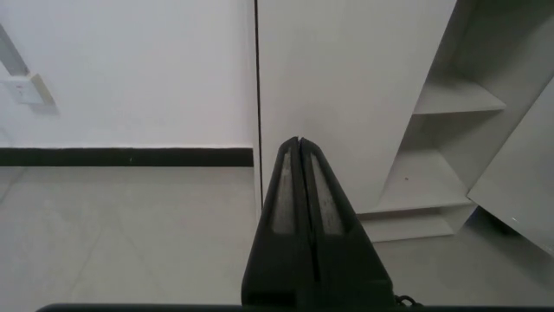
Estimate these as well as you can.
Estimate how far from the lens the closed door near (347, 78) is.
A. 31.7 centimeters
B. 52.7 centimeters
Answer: A. 31.7 centimeters
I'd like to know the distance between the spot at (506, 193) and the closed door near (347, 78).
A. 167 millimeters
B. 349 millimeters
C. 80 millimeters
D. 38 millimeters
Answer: B. 349 millimeters
